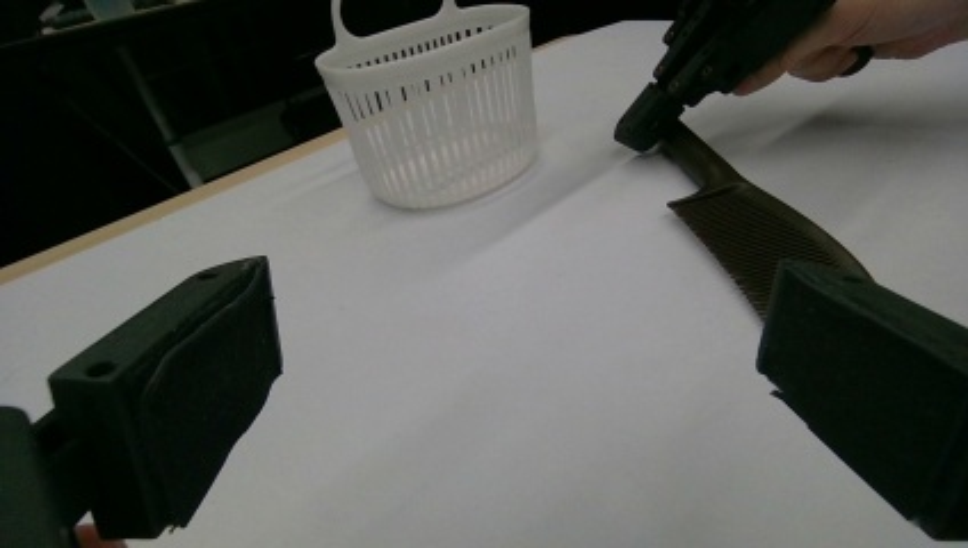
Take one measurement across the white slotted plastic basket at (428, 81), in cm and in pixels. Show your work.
True size ≈ 12.5 cm
Opposite edges: (334, 103), (533, 103)
Apparent size = 533 - 334 = 199 px
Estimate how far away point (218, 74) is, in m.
1.413
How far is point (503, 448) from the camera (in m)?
0.174
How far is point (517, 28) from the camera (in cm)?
28.4
